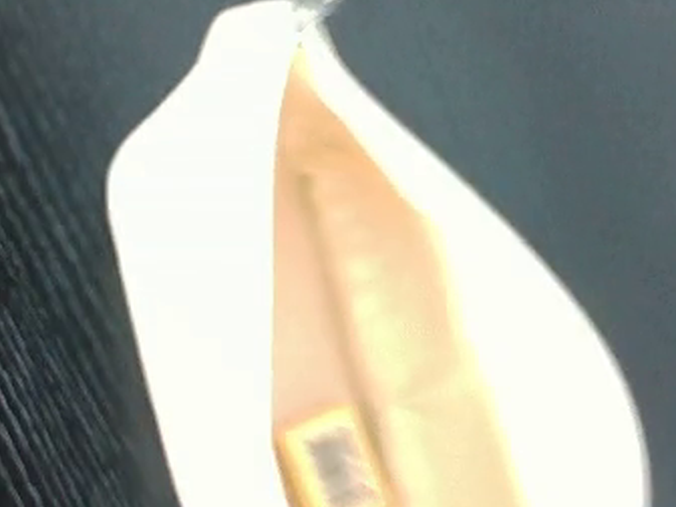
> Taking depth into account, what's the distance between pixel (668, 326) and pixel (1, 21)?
21.5 centimeters
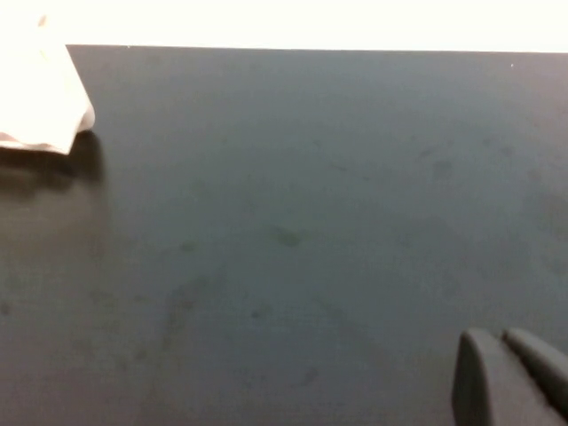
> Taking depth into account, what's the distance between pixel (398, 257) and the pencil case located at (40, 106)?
26.1 centimeters
